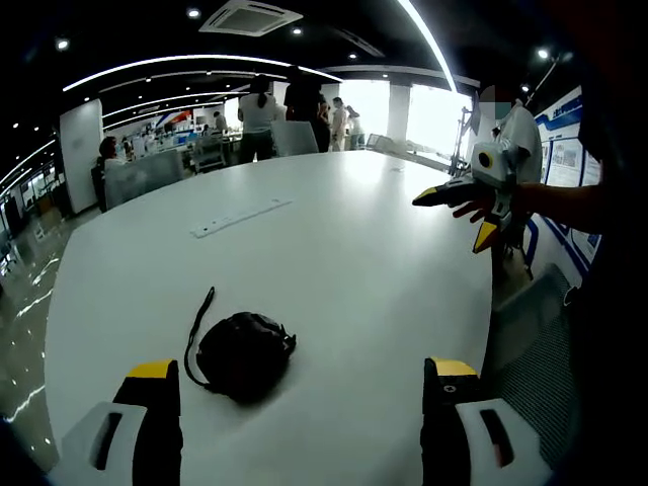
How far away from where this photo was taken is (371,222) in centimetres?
52.7

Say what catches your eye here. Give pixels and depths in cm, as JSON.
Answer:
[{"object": "table", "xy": [334, 243], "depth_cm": 43.8}, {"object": "tape measure", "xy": [244, 354], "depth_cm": 15.7}]

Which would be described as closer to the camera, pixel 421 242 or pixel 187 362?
pixel 187 362

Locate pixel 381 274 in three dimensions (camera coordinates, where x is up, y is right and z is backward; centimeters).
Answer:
(-3.4, 12.0, -36.3)

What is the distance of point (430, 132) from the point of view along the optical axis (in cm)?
387.7

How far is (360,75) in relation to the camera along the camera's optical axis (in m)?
4.336

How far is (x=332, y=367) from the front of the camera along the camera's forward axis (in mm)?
226

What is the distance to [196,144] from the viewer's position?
9.928ft

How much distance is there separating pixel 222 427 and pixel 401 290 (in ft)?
1.065

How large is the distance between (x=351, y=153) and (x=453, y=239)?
1.228 m

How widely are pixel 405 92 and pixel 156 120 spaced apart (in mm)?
7089

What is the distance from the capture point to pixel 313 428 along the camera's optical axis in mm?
164

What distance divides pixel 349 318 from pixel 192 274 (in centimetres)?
27.4

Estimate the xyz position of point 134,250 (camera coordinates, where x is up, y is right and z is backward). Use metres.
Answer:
(0.012, -0.428, -0.382)

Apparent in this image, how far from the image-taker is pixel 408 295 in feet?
1.063

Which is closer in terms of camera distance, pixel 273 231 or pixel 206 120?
pixel 273 231

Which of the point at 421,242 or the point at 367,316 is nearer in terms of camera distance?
the point at 367,316

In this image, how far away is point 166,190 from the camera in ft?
2.350
